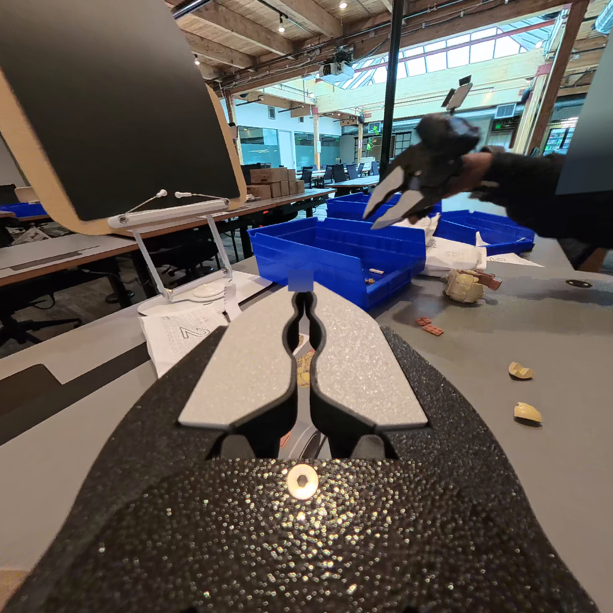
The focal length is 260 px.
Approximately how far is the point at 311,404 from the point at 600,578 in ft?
0.738

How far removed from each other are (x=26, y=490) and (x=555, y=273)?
82.0 centimetres

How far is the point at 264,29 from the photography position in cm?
499.5

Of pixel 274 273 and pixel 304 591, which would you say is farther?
pixel 274 273

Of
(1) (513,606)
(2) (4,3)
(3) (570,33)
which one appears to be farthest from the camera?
(3) (570,33)

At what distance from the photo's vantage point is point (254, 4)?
4299mm

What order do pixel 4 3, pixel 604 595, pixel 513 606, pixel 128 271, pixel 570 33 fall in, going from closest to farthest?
1. pixel 513 606
2. pixel 604 595
3. pixel 4 3
4. pixel 128 271
5. pixel 570 33

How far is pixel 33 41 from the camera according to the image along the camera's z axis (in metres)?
0.332

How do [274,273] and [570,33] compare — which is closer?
[274,273]

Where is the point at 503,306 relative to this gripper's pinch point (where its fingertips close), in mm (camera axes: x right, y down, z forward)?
(319, 11, 274)

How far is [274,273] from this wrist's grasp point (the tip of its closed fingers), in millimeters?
391

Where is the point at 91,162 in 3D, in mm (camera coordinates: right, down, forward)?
(-312, -208, 373)

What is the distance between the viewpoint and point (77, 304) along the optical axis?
8.006 ft

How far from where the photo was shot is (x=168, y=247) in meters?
1.984

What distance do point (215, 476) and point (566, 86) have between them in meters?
8.039

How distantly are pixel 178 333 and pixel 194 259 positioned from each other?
2.015 meters

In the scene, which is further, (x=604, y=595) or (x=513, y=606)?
(x=604, y=595)

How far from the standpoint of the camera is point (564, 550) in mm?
161

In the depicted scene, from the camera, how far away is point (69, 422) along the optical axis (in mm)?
264

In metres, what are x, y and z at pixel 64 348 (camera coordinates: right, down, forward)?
(-0.355, 0.061, 0.378)

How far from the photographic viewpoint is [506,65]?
16.120ft

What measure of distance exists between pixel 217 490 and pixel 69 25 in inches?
24.29

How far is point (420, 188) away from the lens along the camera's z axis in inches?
15.53

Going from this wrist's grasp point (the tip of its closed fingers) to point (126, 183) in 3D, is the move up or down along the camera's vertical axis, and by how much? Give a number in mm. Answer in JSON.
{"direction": "up", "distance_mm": 183}

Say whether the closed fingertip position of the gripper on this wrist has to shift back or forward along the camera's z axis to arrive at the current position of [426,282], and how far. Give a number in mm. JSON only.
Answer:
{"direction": "forward", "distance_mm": 374}

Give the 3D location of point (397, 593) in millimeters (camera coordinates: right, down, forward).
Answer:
(13, 41, 37)

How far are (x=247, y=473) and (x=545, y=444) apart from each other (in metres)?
0.286
